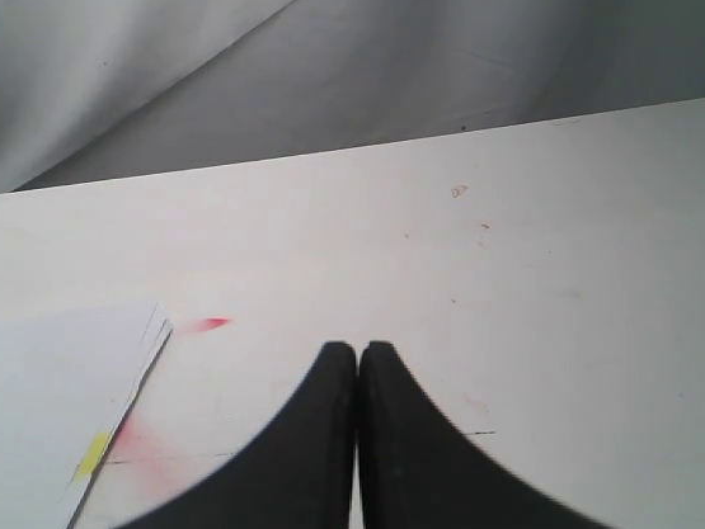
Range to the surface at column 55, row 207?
It's roughly 68cm from the lens.
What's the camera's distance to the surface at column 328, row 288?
Looks like 47cm.
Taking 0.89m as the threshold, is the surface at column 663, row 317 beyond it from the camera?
nope
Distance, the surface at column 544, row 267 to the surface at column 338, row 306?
Straight line: 15cm.
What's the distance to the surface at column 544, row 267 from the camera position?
45cm or so.
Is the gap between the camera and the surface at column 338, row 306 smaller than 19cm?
nope
